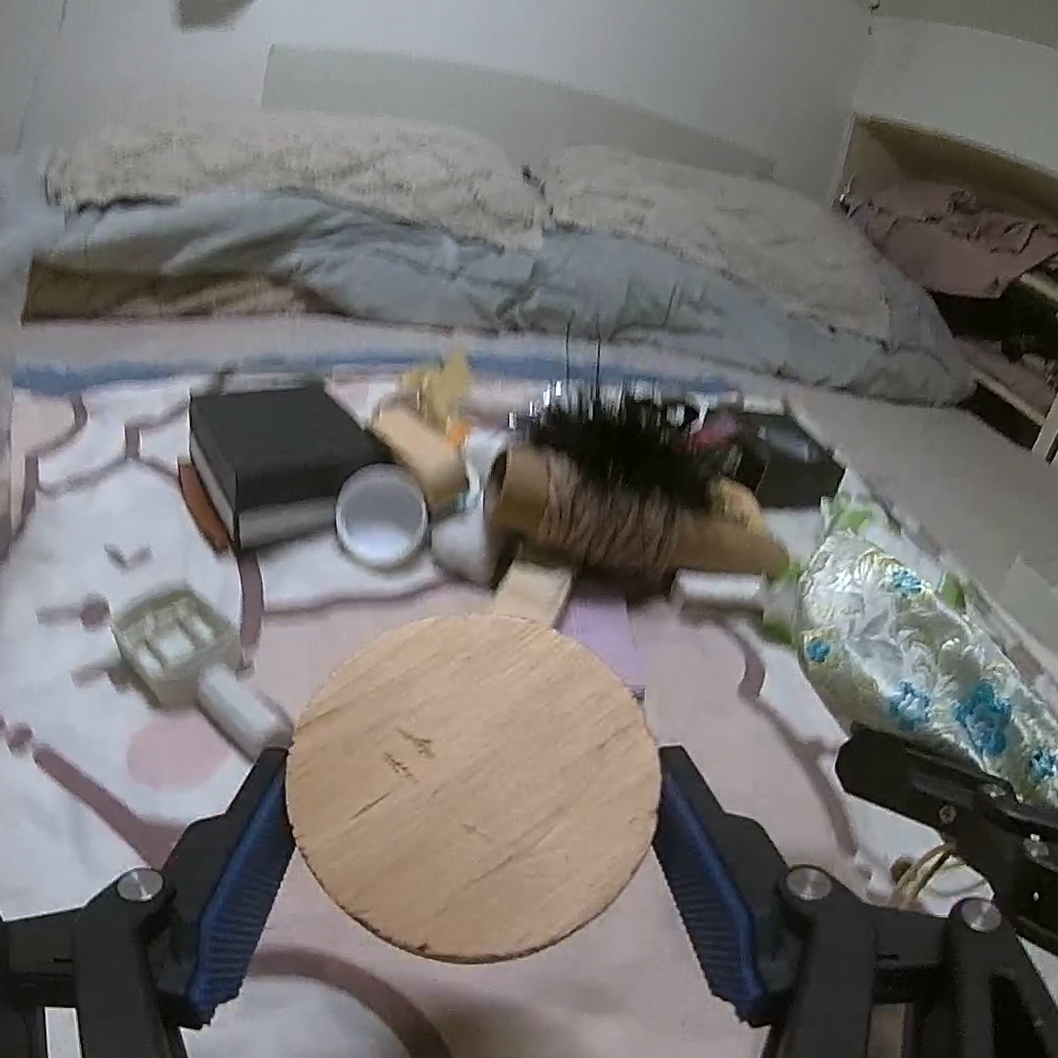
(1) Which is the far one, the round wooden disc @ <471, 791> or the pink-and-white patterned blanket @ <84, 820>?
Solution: pink-and-white patterned blanket
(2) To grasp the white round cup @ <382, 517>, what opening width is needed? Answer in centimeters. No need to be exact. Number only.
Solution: 5
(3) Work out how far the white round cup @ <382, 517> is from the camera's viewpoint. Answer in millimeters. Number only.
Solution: 344
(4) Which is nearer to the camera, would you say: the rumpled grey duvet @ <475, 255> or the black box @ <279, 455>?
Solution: black box
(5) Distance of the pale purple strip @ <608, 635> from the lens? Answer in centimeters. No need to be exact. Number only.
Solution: 33
